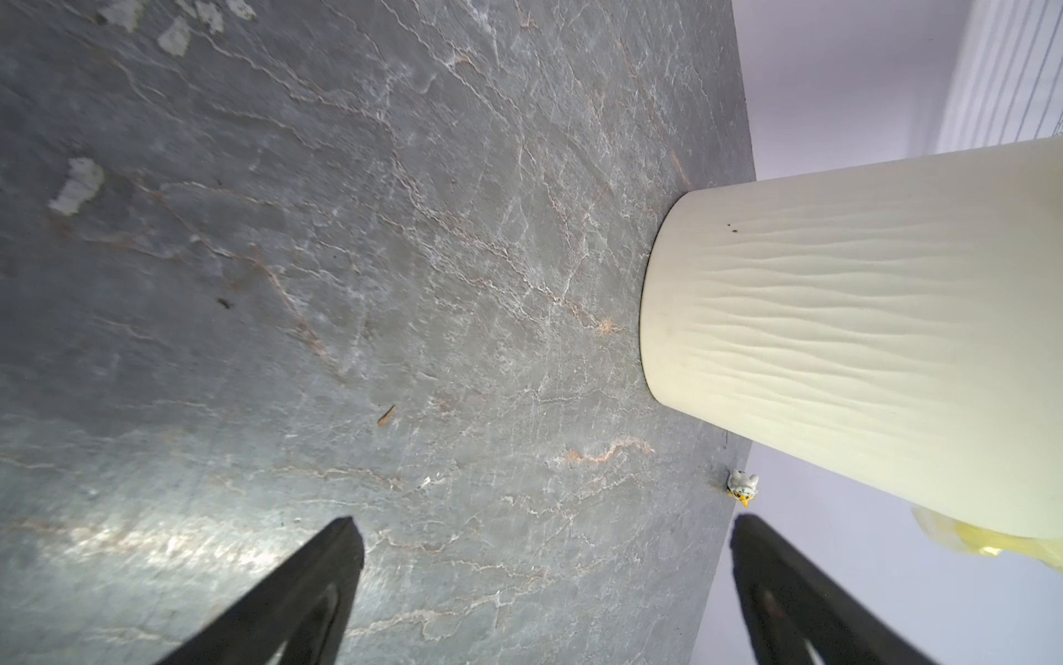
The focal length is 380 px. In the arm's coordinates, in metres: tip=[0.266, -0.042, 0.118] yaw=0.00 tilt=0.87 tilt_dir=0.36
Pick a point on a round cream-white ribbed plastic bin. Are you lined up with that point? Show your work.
Round cream-white ribbed plastic bin: at (850, 326)
Where the gripper would land, going straight down: (351, 418)
Offset right in the image ≈ 0.229 m
Offset up in the image ≈ 0.025 m
Image right, in the arm's axes = (cos(yaw), sin(yaw)) = (cos(0.00), sin(0.00)) = (1.000, 0.000)
Image up, in the arm's axes = (-sin(yaw), cos(yaw)) = (0.000, 1.000)
Move = offset right * image right + offset up * image up = 0.229 * (1.000, 0.000) + 0.025 * (0.000, 1.000) = (0.229, 0.025) m
New position = tip + move = (0.266, -0.042) + (0.229, 0.025) = (0.495, -0.017) m
Length of the move = sqrt(0.229^2 + 0.025^2) = 0.230 m
Lined up (within 0.02 m)? 0.230 >= 0.02, so no
